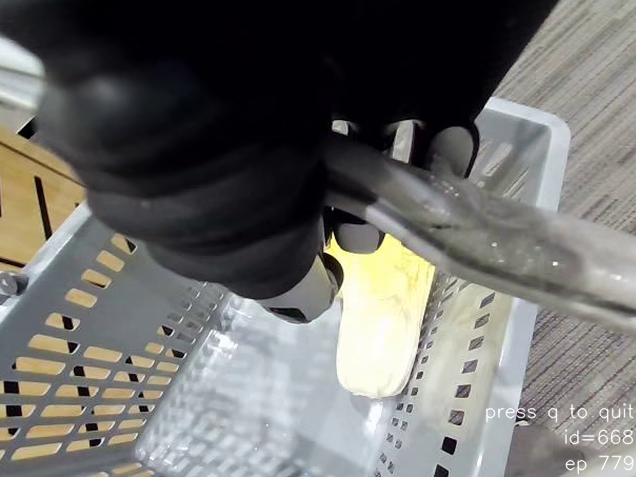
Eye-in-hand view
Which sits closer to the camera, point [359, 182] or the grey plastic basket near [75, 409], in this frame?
Point [359, 182]
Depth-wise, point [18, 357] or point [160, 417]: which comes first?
Point [18, 357]
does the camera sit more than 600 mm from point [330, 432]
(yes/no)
No
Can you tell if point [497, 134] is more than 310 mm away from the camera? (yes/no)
No
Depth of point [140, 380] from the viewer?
Around 290 mm
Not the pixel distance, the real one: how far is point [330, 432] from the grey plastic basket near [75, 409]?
Around 216 mm
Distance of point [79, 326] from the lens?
Around 214 mm
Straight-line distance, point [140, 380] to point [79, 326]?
Around 105 mm
